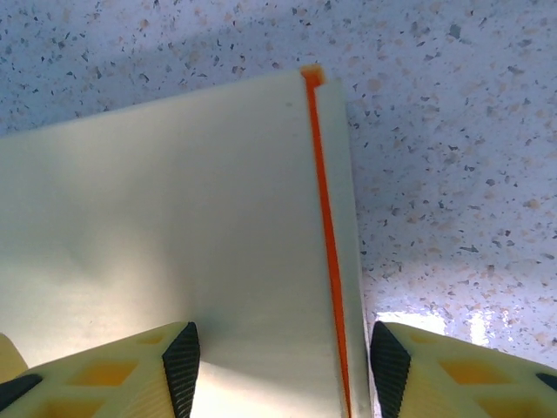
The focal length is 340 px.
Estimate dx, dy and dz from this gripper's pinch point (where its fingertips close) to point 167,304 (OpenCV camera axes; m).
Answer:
(-0.033, -0.009, 0.002)

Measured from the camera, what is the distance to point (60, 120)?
148 mm

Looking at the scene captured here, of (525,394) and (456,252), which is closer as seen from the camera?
(525,394)

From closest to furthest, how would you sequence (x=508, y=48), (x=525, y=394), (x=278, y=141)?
(x=525, y=394) < (x=278, y=141) < (x=508, y=48)

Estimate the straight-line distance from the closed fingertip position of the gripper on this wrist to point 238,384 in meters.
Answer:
0.02

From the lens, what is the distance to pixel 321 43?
113 millimetres

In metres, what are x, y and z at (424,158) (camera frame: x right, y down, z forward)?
(0.047, -0.018, 0.111)

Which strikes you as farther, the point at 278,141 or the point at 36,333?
the point at 36,333

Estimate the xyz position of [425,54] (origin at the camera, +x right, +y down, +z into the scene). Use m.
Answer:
(0.045, -0.049, 0.105)

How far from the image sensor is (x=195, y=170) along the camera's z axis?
0.09 m

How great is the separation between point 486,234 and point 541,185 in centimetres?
2.1

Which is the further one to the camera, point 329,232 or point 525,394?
point 329,232

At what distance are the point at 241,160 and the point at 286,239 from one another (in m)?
0.02

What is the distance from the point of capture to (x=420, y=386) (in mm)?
63

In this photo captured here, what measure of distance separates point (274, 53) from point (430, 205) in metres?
0.07

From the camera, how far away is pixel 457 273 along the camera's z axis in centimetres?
11.5

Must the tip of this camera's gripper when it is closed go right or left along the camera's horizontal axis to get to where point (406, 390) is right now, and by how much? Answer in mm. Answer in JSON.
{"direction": "right", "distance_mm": 25}

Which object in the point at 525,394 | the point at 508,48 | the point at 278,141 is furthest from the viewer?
the point at 508,48

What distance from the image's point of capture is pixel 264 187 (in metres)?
0.08

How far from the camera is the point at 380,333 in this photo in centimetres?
8.5

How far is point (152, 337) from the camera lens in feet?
0.26

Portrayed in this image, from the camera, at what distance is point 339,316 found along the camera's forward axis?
8.4 cm

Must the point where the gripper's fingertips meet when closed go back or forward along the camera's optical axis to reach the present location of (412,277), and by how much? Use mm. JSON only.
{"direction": "forward", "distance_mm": 27}

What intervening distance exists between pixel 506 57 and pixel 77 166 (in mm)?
129

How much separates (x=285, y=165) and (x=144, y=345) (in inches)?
2.03

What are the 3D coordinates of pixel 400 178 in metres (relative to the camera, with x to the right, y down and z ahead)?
(0.041, -0.011, 0.114)
